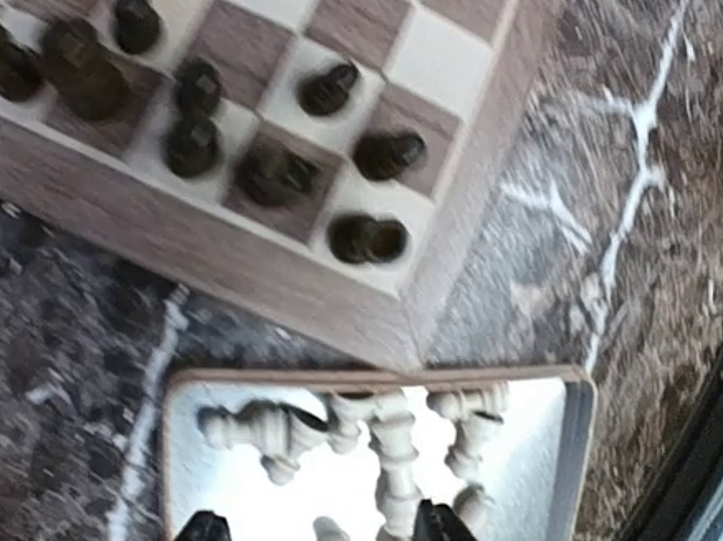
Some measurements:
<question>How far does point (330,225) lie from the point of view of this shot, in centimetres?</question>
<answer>~17.3 centimetres</answer>
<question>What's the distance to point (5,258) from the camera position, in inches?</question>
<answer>~6.6 inches</answer>
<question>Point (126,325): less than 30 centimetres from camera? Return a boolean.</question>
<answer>true</answer>
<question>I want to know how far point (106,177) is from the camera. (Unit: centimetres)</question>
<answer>~15.4 centimetres</answer>
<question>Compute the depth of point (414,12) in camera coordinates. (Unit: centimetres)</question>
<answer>~17.6 centimetres</answer>
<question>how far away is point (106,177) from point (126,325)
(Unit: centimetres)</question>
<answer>~5.4 centimetres</answer>
